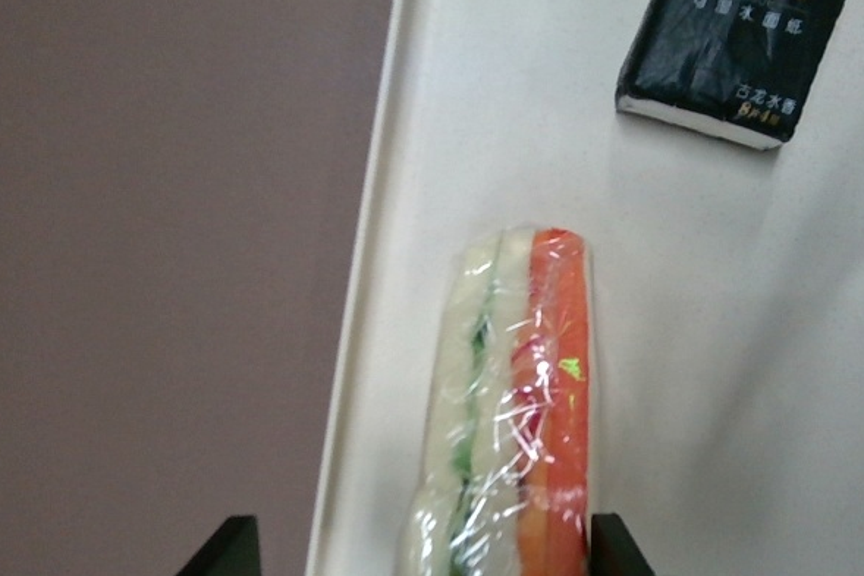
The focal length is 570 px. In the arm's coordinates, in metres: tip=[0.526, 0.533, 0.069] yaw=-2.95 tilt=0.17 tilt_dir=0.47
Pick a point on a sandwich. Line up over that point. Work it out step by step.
Sandwich: pixel (509, 458)
Going straight down, the gripper lands at: (430, 520)
Gap right in the picture ~ 0.022 m
Gap up in the picture ~ 0.017 m
Picture right, in the arm's axes = (cos(yaw), sin(yaw)) = (cos(-2.95), sin(-2.95)) = (-0.982, -0.190)
Picture up, in the arm's axes = (-sin(yaw), cos(yaw)) = (0.190, -0.982)
Move = gap right * picture right + gap up * picture up = 0.022 * (-0.982, -0.190) + 0.017 * (0.190, -0.982) = (-0.018, -0.021) m
Target = tip + move = (0.526, 0.533) + (-0.018, -0.021) = (0.508, 0.512) m
Distance to move = sqrt((-0.018)**2 + (-0.021)**2) = 0.028 m
Lined up to begin with (within 0.02 m)? 0.028 >= 0.02, so no
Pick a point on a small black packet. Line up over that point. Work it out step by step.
Small black packet: pixel (738, 46)
Going straight down, the gripper lands at: (430, 520)
Gap right in the picture ~ 0.085 m
Gap up in the picture ~ 0.129 m
Picture right, in the arm's axes = (cos(yaw), sin(yaw)) = (cos(-2.95), sin(-2.95)) = (-0.982, -0.190)
Picture up, in the arm's axes = (-sin(yaw), cos(yaw)) = (0.190, -0.982)
Move = gap right * picture right + gap up * picture up = 0.085 * (-0.982, -0.190) + 0.129 * (0.190, -0.982) = (-0.059, -0.143) m
Target = tip + move = (0.526, 0.533) + (-0.059, -0.143) = (0.467, 0.390) m
Distance to move = sqrt((-0.059)**2 + (-0.143)**2) = 0.155 m
Lined up to begin with (within 0.02 m)? 0.155 >= 0.02, so no
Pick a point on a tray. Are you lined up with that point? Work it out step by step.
Tray: pixel (694, 342)
Going straight down, the gripper lands at: (430, 520)
Gap right in the picture ~ 0.083 m
Gap up in the picture ~ 0.037 m
Picture right, in the arm's axes = (cos(yaw), sin(yaw)) = (cos(-2.95), sin(-2.95)) = (-0.982, -0.190)
Picture up, in the arm's axes = (-sin(yaw), cos(yaw)) = (0.190, -0.982)
Move = gap right * picture right + gap up * picture up = 0.083 * (-0.982, -0.190) + 0.037 * (0.190, -0.982) = (-0.074, -0.052) m
Target = tip + move = (0.526, 0.533) + (-0.074, -0.052) = (0.452, 0.481) m
Distance to move = sqrt((-0.074)**2 + (-0.052)**2) = 0.090 m
Lined up (within 0.02 m)? 0.090 >= 0.02, so no
